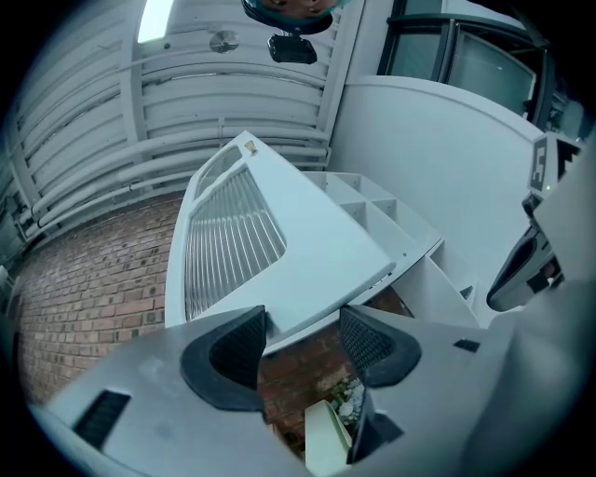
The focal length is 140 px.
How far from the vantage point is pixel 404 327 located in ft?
0.144

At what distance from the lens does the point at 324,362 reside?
37.0cm

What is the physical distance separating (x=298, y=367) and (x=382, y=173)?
1273 millimetres

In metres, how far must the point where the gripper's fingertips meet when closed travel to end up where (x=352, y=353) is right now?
0.051

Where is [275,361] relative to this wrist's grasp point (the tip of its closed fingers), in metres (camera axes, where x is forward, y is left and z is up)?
(0.246, 0.090, -0.340)

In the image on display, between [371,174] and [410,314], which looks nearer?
[410,314]

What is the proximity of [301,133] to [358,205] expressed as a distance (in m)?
0.983

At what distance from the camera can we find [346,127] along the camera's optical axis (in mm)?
1090

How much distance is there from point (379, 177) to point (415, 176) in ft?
0.964

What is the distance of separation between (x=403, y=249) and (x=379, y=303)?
0.273 m

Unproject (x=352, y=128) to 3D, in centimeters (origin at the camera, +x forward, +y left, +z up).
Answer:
(104.2, -46.5, 99.9)

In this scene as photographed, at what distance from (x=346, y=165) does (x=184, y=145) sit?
138.0 centimetres

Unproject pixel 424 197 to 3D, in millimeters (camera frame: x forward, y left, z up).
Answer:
(731, -808, 270)

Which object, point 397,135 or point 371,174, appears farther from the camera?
point 371,174

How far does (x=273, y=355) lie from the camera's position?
0.370 metres

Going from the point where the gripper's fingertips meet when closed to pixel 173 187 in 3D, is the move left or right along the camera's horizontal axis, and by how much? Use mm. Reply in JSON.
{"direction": "left", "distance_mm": 1040}

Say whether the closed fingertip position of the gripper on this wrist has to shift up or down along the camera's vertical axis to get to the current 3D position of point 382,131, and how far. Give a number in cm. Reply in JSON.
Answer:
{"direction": "up", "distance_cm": 85.9}

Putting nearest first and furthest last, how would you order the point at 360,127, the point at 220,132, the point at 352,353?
the point at 352,353 < the point at 220,132 < the point at 360,127

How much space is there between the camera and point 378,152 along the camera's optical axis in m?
0.920

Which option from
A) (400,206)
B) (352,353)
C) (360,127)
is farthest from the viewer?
(360,127)

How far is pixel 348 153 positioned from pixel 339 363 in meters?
1.504

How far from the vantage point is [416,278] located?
43.4cm

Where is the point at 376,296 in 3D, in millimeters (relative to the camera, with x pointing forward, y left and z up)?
(576, -348, -272)

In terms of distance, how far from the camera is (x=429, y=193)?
690 mm

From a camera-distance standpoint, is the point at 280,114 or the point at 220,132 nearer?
the point at 220,132

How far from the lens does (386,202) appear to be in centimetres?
69.6

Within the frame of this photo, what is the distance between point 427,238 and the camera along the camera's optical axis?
1.648 ft
